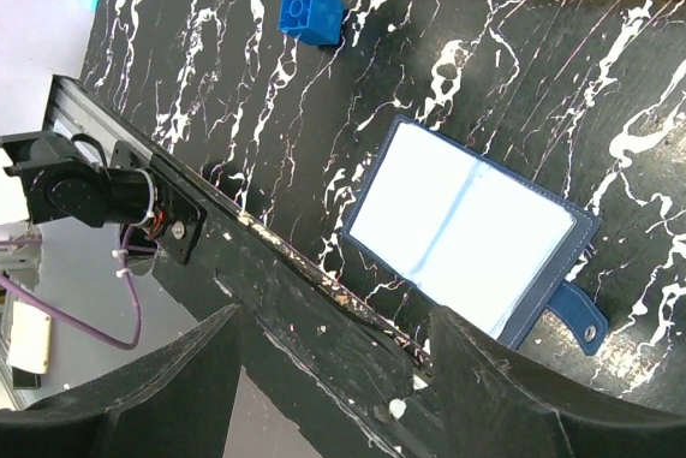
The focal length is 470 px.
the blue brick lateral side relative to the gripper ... left
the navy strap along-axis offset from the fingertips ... 0.077m
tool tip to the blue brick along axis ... 0.281m
